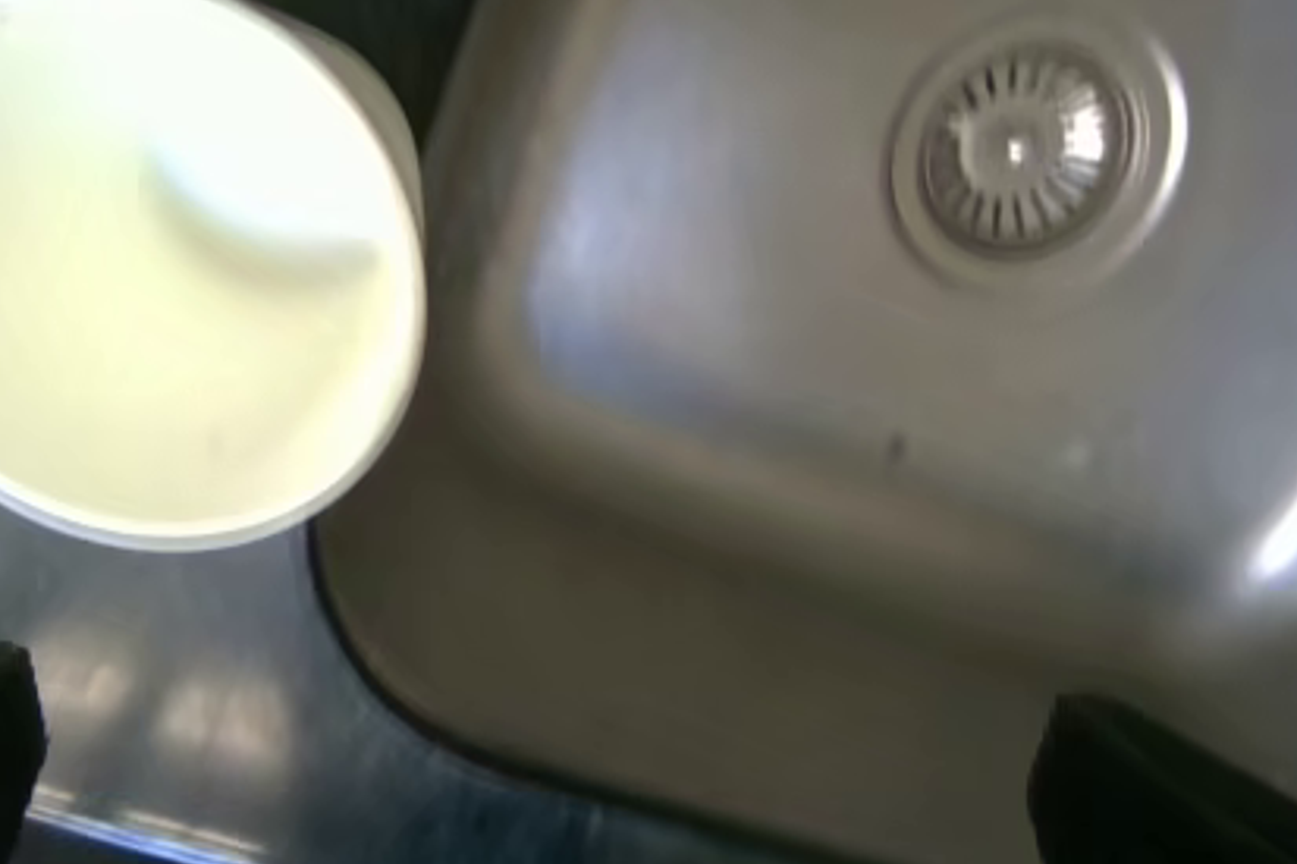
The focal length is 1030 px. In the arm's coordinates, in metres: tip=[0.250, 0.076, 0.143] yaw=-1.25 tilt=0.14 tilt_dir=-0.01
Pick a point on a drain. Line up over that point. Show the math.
Drain: pixel (1037, 133)
Spot straight below the gripper: (518, 301)
Offset right in the picture: about 0.107 m
Offset up in the picture: about 0.038 m
Picture right, in the arm's axes = (cos(yaw), sin(yaw)) = (cos(-1.25), sin(-1.25)) = (0.315, -0.949)
Picture up, in the arm's axes = (-sin(yaw), cos(yaw)) = (0.949, 0.315)
Move = offset right * picture right + offset up * picture up = 0.107 * (0.315, -0.949) + 0.038 * (0.949, 0.315) = (0.070, -0.090) m
Target = tip + move = (0.250, 0.076) + (0.070, -0.090) = (0.320, -0.014) m
Distance to move = sqrt(0.070^2 + (-0.090)^2) = 0.114 m
Lined up already (within 0.02 m)? 0.114 >= 0.02, so no
